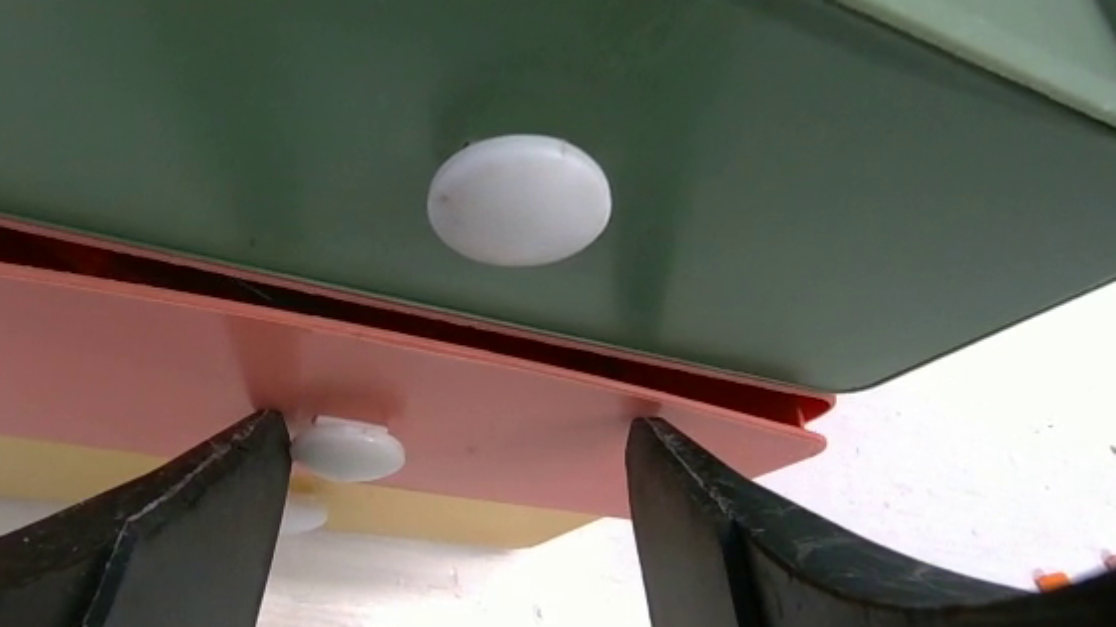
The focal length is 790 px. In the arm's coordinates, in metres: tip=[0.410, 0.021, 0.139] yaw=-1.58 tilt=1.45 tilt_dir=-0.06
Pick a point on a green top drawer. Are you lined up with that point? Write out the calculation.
Green top drawer: at (859, 138)
Going straight down, the gripper lands at: (454, 433)
Gap right in the picture ≈ 0.014 m
Gap up in the picture ≈ 0.001 m
Picture right, in the arm's axes = (cos(yaw), sin(yaw)) = (cos(-1.58), sin(-1.58)) = (-0.009, -1.000)
Picture up, in the arm's axes = (-sin(yaw), cos(yaw)) = (1.000, -0.009)
Move = gap right * picture right + gap up * picture up = 0.014 * (-0.009, -1.000) + 0.001 * (1.000, -0.009) = (0.001, -0.014) m
New position = tip + move = (0.410, 0.021) + (0.001, -0.014) = (0.411, 0.007) m
Distance to move = sqrt(0.001^2 + (-0.014)^2) = 0.014 m
Lined up (within 0.02 m)? 0.014 < 0.02, so yes
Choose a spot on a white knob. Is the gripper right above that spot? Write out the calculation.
White knob: at (518, 198)
Going straight down, the gripper lands at: (454, 433)
Gap right in the picture ≈ -0.020 m, ignoring height (the point only appears right of the landing spot because of the viewpoint)
Gap up in the picture ≈ -0.004 m
Picture right, in the arm's axes = (cos(yaw), sin(yaw)) = (cos(-1.58), sin(-1.58)) = (-0.009, -1.000)
Picture up, in the arm's axes = (-sin(yaw), cos(yaw)) = (1.000, -0.009)
Move = gap right * picture right + gap up * picture up = -0.020 * (-0.009, -1.000) + (-0.004) * (1.000, -0.009) = (-0.004, 0.020) m
New position = tip + move = (0.410, 0.021) + (-0.004, 0.020) = (0.406, 0.041) m
Distance to move = sqrt((-0.004)^2 + 0.020^2) = 0.02040 m
Lined up (within 0.02 m)? 0.02040 >= 0.02, so no
